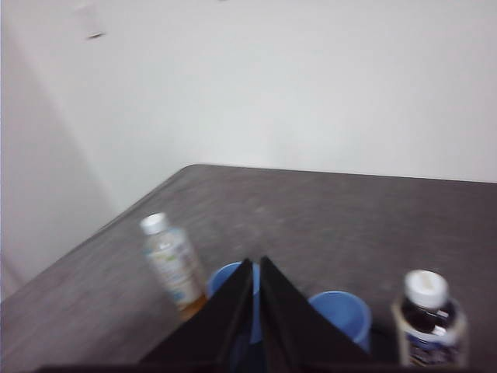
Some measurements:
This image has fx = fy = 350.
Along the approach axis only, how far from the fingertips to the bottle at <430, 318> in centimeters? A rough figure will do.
14 cm.
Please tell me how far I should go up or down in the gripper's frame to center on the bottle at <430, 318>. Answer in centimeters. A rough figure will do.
Down by 15 cm.
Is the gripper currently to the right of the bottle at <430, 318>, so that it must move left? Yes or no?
No.
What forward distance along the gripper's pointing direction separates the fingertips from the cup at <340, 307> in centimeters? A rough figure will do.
27 cm.
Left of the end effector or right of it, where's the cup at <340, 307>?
Right.
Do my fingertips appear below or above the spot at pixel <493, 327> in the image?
Above.
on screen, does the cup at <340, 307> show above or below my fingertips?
Below.
